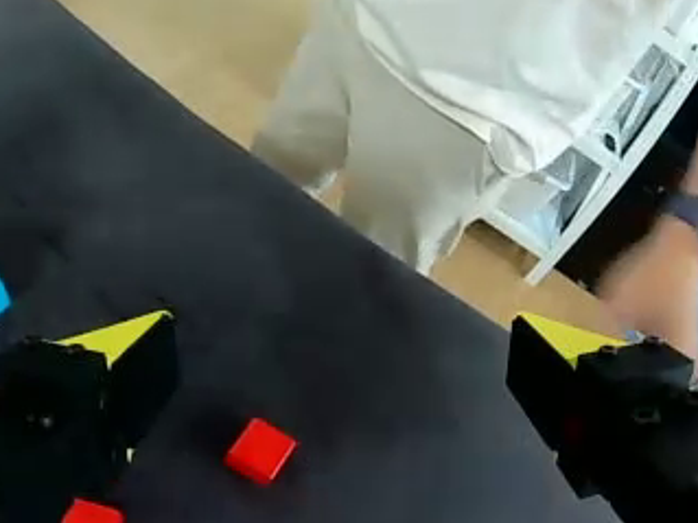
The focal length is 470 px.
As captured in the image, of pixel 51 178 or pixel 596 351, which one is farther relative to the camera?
pixel 51 178

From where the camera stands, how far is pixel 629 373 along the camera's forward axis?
0.07 m

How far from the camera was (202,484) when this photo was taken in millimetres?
256

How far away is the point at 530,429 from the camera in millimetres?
358

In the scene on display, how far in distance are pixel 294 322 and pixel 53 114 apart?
0.32 meters

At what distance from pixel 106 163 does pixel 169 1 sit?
2176mm

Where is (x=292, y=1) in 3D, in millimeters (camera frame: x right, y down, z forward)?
(-360, -1561, 2470)

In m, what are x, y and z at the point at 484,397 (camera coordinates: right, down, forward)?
(0.111, 0.118, 0.367)

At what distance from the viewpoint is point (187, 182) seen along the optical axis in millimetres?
401

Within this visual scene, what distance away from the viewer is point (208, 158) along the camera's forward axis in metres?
0.43

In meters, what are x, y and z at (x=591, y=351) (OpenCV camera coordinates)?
(0.051, 0.021, 0.088)

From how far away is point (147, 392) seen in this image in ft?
0.30

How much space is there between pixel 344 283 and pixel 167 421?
0.617 ft

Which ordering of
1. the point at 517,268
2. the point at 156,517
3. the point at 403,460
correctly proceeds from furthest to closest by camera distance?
the point at 517,268 > the point at 403,460 > the point at 156,517

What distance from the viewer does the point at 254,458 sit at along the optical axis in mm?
252

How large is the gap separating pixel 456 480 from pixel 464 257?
51.67 inches

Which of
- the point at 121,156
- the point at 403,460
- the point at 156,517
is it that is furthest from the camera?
the point at 121,156

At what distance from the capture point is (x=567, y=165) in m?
1.45

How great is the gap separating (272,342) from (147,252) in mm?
120

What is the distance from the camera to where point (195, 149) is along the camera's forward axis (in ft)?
1.41

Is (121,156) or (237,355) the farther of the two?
(121,156)

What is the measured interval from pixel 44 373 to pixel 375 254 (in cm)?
36.7

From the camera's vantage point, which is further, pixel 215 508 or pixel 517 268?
pixel 517 268
